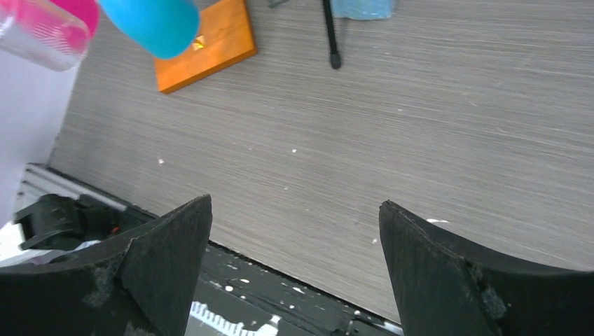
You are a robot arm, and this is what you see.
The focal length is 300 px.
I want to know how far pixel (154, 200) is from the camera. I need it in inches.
It's about 23.0 inches away.
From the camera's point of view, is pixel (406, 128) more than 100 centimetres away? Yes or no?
no
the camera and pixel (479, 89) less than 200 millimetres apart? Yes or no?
no
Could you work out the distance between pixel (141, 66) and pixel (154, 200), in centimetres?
I get 28.4 centimetres.
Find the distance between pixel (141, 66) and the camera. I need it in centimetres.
Looks like 63.0 centimetres.
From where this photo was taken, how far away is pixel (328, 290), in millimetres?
453 millimetres, roughly.
